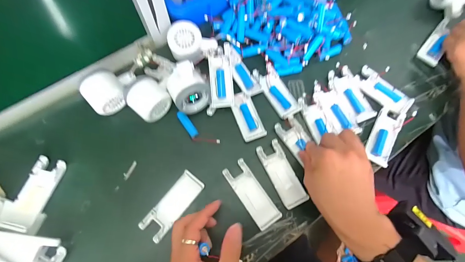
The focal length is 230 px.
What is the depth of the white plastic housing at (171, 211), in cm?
35.6
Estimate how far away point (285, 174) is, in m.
0.363
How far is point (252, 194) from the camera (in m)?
0.355
